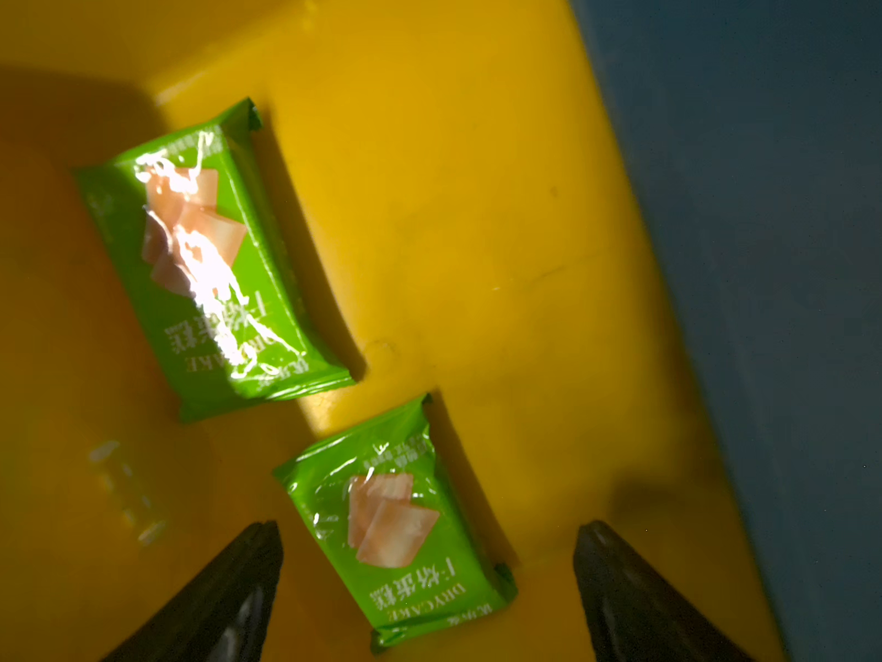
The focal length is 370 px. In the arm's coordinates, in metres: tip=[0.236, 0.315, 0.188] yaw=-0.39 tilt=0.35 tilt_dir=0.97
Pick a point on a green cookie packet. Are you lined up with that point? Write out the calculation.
Green cookie packet: at (175, 198)
Where the gripper would land: (425, 497)
Error right in the picture ≈ -0.072 m
Error up in the picture ≈ 0.083 m
Picture right, in the arm's axes = (cos(yaw), sin(yaw)) = (cos(-0.39), sin(-0.39)) = (0.925, -0.380)
Picture up, in the arm's axes = (-sin(yaw), cos(yaw)) = (0.380, 0.925)
Move = error right · picture right + error up · picture up = -0.072 · (0.925, -0.380) + 0.083 · (0.380, 0.925) = (-0.035, 0.104) m
Target = tip + move = (0.236, 0.315) + (-0.035, 0.104) = (0.201, 0.419) m
Length of the move = √((-0.035)² + 0.104²) = 0.110 m
Lined up (within 0.02 m)? 0.110 ≥ 0.02, so no
